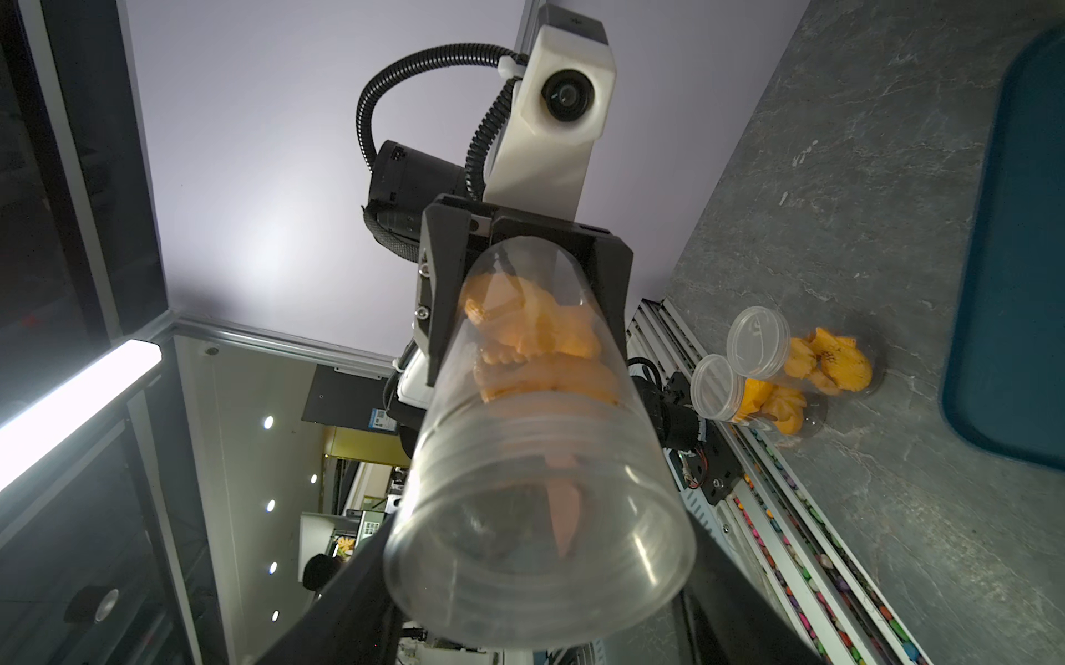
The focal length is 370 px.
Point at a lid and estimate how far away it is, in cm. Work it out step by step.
Position in the image: (760, 333)
Edges: (728, 335), (788, 350)
Size in pixels = √((788 − 728)² + (350 − 335)²) = 62 px
True size ≈ 5.6 cm
Depth = focal length × true size ÷ size in pixels = 370 × 5.6 ÷ 62 = 33.4 cm
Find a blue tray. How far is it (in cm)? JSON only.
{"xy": [978, 403], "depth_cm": 28.2}
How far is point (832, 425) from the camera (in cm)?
38.2
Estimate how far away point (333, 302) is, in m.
0.737
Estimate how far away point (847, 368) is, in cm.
35.2
